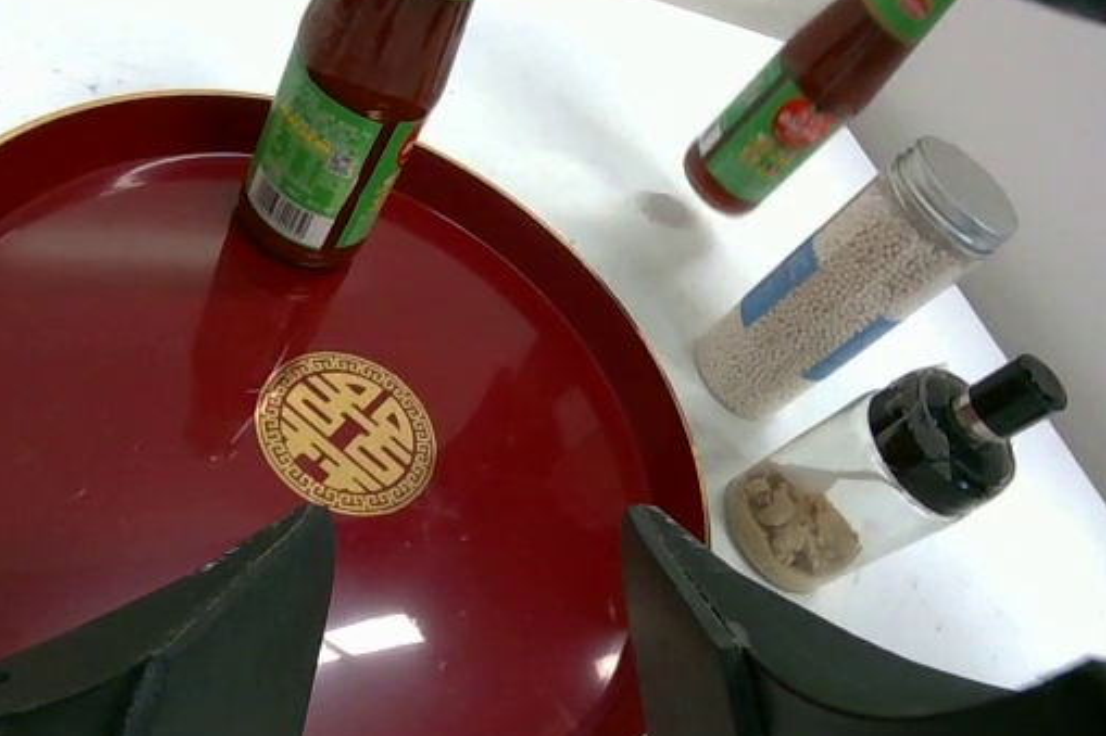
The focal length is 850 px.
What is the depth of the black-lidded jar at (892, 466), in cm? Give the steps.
True size ≈ 14.4 cm
Opposite edges: (736, 542), (1061, 386)
Size in the image = sqrt((1061 - 736)^2 + (542 - 386)^2) = 361 px
Distance from the camera = focal length * true size / size in the image = 850 * 14.4 / 361 = 33.9 cm
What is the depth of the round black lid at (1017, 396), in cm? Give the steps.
True size ≈ 2.4 cm
Opposite edges: (1002, 367), (1032, 425)
Size in the image = sqrt((1032 - 1002)^2 + (425 - 367)^2) = 65 px
Distance from the camera = focal length * true size / size in the image = 850 * 2.4 / 65 = 31.4 cm
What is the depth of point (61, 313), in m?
0.28
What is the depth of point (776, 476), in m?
0.38
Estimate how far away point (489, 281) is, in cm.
39.8
